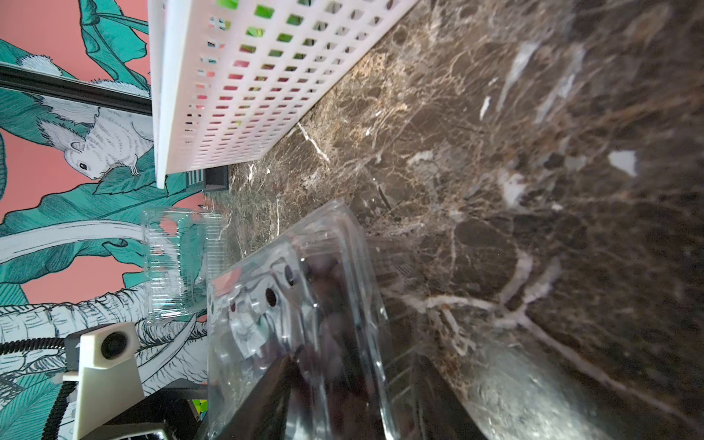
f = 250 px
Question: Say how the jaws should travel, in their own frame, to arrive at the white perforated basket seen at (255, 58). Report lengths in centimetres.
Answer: 4.7 cm to the left, then 10.2 cm up, then 7.8 cm forward

